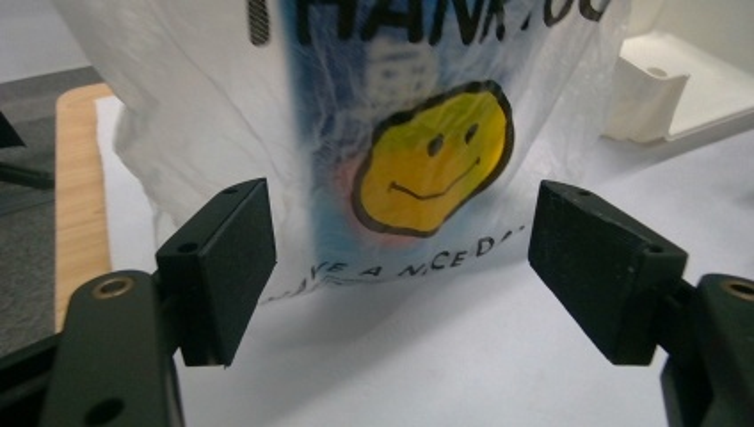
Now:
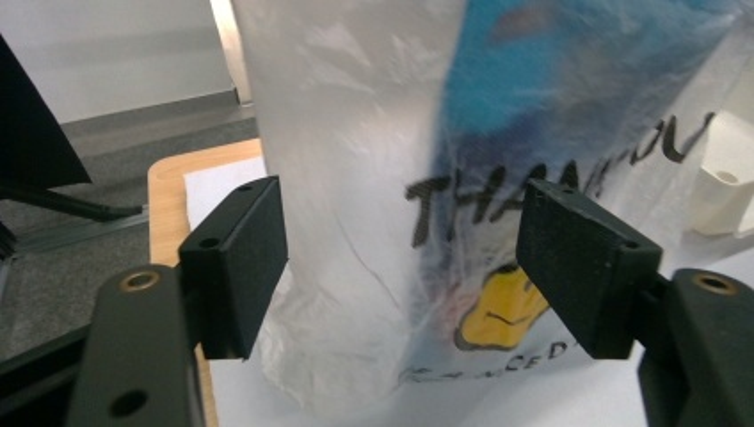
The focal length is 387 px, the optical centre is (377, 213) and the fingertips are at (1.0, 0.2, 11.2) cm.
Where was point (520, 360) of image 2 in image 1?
[445, 256]
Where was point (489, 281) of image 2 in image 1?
[382, 136]
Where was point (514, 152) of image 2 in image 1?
out of view
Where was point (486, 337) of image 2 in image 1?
[396, 216]
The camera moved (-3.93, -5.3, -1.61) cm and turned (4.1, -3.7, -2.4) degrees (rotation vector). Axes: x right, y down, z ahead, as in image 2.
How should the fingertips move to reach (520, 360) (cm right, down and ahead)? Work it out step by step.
Match in image 1: (445, 256)
Lens distortion: small
Corrected for the turn = (445, 256) rotated by (-4.1, 3.7, 2.4) degrees = (469, 289)
Parallax in y = 289 - 360 = -71 px
Pixels from centre = 289 - 213 = 76 px
Depth = (focal length × move down - pixels from centre × move ahead) / parallax = (387 × (-5.3) - 76 × (-1.61)) / (-71) = (-2051.1 - (-122.36)) / (-71) = -1928.74 / (-71) = 27.2 cm
Right of the camera = (x - centre x) × depth / focal length = (520 - 377) × 27.2 / 387 = 10.1 cm
Down from the camera = (y - centre y) × depth / focal length = (360 - 213) × 27.2 / 387 = 10.3 cm
Offset = (right, down, depth) - fingertips = (10.1, 10.3, 27.2) - (1.0, 0.2, 11.2) = (9.1, 10.1, 16.0) cm
Would the fingertips close on that exact spot? no
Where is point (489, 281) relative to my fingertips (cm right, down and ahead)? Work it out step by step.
Match in image 1: (382, 136)
Lens distortion: small
Corrected for the turn = (382, 136) rotated by (-4.1, 3.7, 2.4) degrees = (409, 165)
Parallax in y = 165 - 281 = -116 px
Pixels from centre = 165 - 213 = -48 px
Depth = (focal length × move down - pixels from centre × move ahead) / parallax = (387 × (-5.3) - (-48) × (-1.61)) / (-116) = (-2051.1 - 77.28) / (-116) = -2128.38 / (-116) = 18.3 cm
Right of the camera = (x - centre x) × depth / focal length = (489 - 377) × 18.3 / 387 = 5.3 cm
Down from the camera = (y - centre y) × depth / focal length = (281 - 213) × 18.3 / 387 = 3.2 cm
Offset = (right, down, depth) - fingertips = (5.3, 3.2, 18.3) - (1.0, 0.2, 11.2) = (4.3, 3.0, 7.1) cm
Would the fingertips close on that exact spot? no
